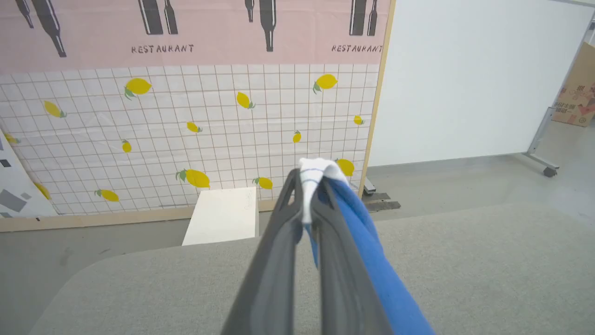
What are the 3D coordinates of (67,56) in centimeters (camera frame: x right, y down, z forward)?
(-63.9, -28.3, 59.8)

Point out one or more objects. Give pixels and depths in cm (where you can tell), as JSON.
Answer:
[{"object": "garment", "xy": [372, 251]}, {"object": "white board", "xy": [464, 79], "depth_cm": 103.8}, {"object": "lemon-print panel", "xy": [186, 130], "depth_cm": 76.5}, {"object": "white box", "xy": [223, 217], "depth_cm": 78.7}]

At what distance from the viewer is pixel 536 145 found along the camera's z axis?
1298 millimetres

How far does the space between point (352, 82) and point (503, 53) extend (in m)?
0.833

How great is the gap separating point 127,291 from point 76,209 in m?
0.780

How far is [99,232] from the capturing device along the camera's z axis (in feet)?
2.873

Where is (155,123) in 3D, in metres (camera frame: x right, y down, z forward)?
(-0.462, -0.117, 0.735)

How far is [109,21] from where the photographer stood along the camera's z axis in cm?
57.6

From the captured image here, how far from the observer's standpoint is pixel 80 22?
22.19 inches

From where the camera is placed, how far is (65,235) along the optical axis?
86.5 cm

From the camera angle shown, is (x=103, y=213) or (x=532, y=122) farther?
(x=532, y=122)

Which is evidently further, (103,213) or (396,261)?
(103,213)

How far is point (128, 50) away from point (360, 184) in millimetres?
950

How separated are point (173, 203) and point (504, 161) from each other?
74.58 inches

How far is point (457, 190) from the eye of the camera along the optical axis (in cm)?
114.5

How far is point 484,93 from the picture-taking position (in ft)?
3.590

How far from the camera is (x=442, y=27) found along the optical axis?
0.902 metres

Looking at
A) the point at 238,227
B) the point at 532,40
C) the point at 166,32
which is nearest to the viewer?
the point at 166,32
